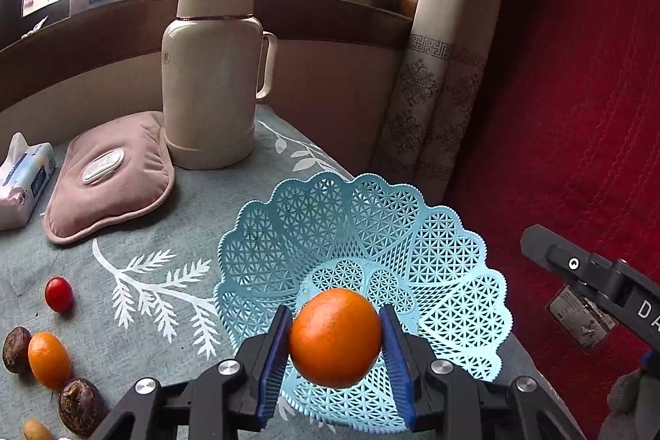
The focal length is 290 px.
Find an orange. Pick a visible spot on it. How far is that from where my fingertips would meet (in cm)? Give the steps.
Where the fingertips would meet: pixel (334, 314), depth ≈ 13.1 cm
Orange: pixel (337, 332), depth ≈ 9.7 cm
Forward = object depth − fingertip depth = 9.7 − 13.1 = -3.4 cm
Right of the fingertips ≈ 0.1 cm
Down from the fingertips ≈ -0.2 cm
Total distance = √(forward² + right² + down²) = √((-3.4)² + 0.1² + (-0.2)²) = 3.4 cm
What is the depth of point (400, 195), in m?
0.268
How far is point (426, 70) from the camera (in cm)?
67.2
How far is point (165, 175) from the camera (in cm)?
26.0
